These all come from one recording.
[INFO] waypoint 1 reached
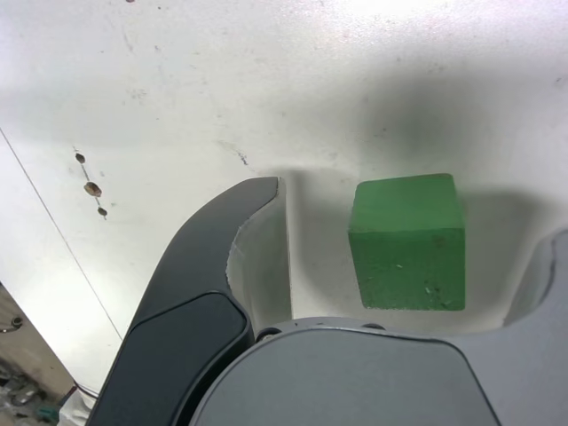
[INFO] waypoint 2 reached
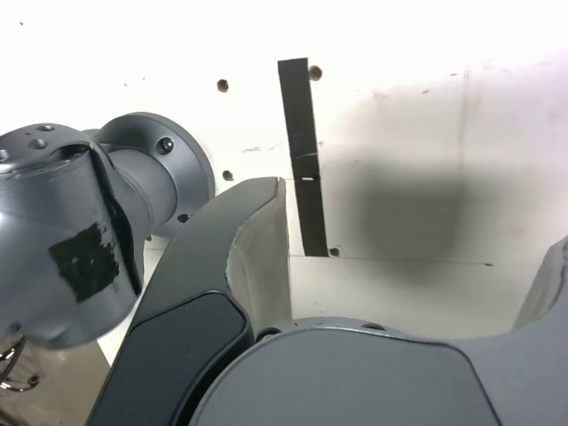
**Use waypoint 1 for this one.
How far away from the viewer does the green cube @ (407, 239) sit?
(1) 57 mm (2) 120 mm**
2

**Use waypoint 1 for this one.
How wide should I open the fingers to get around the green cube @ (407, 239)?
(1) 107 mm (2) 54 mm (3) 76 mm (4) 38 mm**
4

